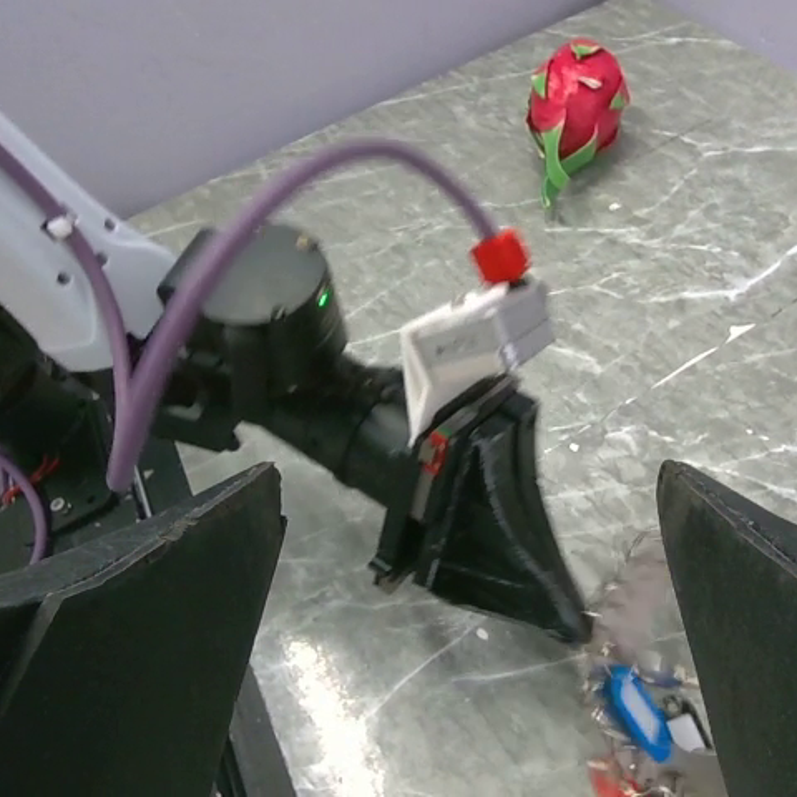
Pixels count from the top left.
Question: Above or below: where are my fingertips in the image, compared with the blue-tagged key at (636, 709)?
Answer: Above.

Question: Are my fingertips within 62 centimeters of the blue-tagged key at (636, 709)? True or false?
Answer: True.

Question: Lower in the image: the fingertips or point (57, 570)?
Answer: Point (57, 570).

